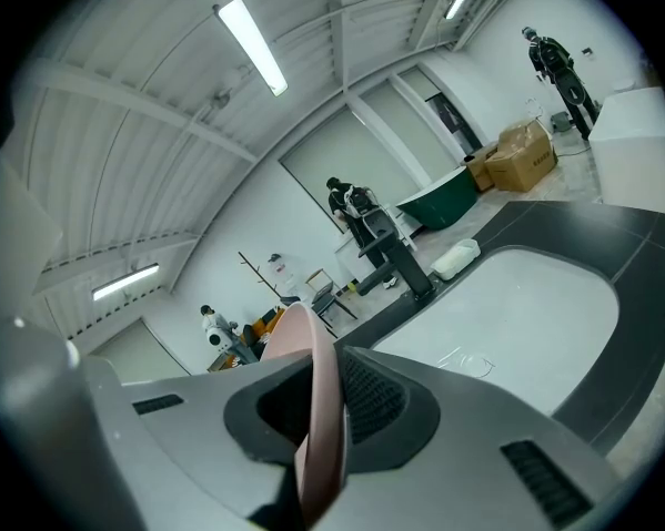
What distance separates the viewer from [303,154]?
8.496 ft

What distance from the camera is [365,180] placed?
2637 millimetres

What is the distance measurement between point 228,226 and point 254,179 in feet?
3.32

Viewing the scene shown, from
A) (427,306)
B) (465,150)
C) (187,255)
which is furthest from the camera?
(187,255)

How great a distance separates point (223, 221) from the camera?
9.334ft

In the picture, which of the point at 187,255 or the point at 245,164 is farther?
the point at 187,255

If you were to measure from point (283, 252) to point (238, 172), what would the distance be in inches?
63.13

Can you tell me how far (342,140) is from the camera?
2492 millimetres

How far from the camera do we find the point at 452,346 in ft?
0.77

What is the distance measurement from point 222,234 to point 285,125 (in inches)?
88.01

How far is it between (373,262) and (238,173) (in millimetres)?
2653

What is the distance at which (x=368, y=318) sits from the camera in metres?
1.86

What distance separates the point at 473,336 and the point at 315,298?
2.31m

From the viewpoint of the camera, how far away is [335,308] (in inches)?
105.58

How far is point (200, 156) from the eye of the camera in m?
1.65

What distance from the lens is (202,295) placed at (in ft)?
10.65

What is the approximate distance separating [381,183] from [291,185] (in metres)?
1.53

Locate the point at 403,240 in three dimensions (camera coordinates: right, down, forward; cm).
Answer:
(100.9, -36.6, 226.4)

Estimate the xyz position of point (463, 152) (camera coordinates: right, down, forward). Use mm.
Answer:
(2300, -2026, 2168)

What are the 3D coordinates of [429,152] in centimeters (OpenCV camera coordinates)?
(167.0, -199.4, 236.2)

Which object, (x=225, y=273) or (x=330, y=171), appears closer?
(x=330, y=171)

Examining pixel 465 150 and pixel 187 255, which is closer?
pixel 465 150

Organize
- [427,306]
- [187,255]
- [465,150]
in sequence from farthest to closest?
[187,255]
[465,150]
[427,306]
